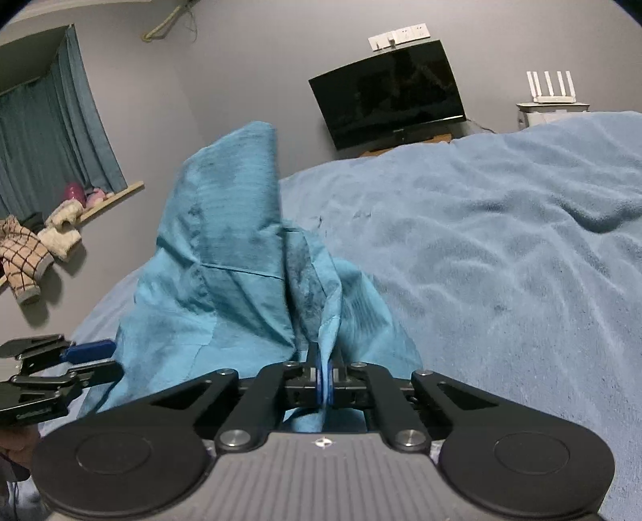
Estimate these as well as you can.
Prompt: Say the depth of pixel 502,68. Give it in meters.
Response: 1.231 m

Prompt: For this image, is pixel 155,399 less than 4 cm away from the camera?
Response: no

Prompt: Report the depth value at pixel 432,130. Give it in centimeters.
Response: 158.1 cm

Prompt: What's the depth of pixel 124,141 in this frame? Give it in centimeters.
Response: 168.9 cm

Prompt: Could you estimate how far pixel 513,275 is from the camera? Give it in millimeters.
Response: 249 mm

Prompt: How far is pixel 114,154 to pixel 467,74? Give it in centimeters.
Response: 242.0 cm

